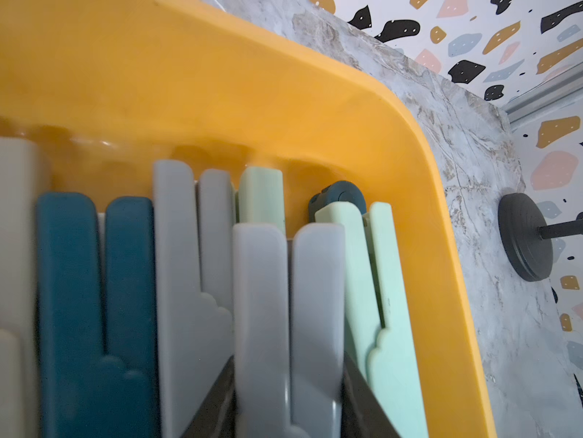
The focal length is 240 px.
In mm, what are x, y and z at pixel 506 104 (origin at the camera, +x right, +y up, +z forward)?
(383, 190, 458)

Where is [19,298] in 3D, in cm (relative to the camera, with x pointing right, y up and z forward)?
(-9.0, -2.4, 7.7)

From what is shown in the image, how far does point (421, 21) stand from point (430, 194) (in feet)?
0.897

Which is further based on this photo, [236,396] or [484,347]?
[484,347]

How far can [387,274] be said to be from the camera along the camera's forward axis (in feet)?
0.374

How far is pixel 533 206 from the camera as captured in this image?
13.39 inches

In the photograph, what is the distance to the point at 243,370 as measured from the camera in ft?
0.226

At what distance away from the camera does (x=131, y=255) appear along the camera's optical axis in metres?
0.094

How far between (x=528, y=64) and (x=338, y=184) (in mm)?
446

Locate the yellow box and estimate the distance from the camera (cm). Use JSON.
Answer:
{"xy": [354, 114], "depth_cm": 12.7}

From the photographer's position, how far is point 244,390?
0.223 ft

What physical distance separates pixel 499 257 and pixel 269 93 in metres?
0.339

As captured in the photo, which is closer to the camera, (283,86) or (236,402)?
(236,402)

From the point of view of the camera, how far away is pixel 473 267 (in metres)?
0.267

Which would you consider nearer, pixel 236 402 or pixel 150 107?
pixel 236 402

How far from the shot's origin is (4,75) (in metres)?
0.081

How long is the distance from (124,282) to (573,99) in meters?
0.631

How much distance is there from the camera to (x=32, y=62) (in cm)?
8.0
